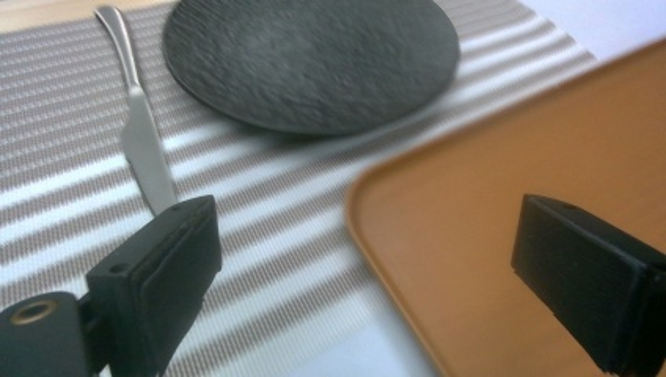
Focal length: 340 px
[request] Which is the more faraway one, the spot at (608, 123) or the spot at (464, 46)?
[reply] spot at (464, 46)
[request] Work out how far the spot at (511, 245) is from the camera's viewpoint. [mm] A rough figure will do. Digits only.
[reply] 179
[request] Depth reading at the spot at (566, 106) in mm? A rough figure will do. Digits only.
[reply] 243
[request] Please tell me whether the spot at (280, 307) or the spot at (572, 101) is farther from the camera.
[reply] spot at (572, 101)
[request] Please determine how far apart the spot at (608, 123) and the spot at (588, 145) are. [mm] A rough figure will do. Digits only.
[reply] 33
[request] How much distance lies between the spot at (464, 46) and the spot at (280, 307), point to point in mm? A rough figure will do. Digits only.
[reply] 247
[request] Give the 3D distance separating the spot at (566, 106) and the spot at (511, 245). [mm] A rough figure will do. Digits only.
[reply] 132
